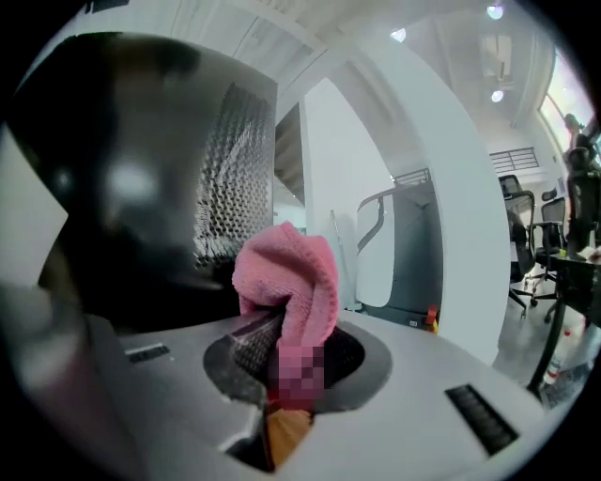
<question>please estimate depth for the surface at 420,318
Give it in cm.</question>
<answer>Somewhere near 62.3 cm.</answer>
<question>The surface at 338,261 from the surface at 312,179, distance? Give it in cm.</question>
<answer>Approximately 72.2 cm.</answer>
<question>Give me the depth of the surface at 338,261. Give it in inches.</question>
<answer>Roughly 46.9 in from the viewpoint.</answer>
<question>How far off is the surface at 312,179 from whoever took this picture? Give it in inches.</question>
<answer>The surface at 312,179 sits about 43.8 in away.</answer>
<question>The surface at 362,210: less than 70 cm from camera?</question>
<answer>No.</answer>
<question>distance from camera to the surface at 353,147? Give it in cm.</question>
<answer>I'd estimate 176.8 cm.</answer>
